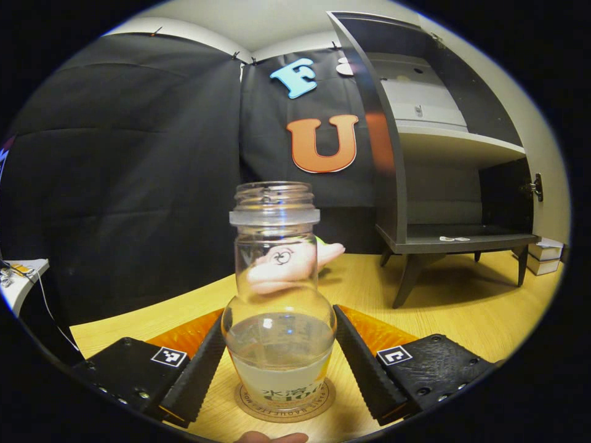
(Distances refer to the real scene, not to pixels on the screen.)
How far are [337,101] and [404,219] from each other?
0.74 metres

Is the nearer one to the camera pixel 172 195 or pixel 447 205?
pixel 447 205

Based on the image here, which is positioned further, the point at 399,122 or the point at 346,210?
the point at 346,210

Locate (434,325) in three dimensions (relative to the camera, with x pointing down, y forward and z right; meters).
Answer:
(0.186, 0.211, 0.225)

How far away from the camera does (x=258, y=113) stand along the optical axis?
2.618 ft

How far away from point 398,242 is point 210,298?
0.36 meters

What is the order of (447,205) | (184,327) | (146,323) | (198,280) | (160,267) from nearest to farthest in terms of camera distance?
(184,327)
(146,323)
(447,205)
(160,267)
(198,280)

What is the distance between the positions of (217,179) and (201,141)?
7.81 inches

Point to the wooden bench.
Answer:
[447,320]

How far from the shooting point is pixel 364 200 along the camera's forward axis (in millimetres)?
664

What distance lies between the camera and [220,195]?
74.5 centimetres

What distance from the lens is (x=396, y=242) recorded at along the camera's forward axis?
0.856ft

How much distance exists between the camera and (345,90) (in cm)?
67.8

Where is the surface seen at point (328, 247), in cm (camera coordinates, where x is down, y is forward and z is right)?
(6.3, 41.3, 7.1)

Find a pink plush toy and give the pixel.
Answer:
(287, 267)

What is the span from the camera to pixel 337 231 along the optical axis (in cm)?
71.6

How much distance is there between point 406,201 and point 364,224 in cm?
44.3

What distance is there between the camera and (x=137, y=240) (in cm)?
54.2

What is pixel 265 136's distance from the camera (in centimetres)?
79.0
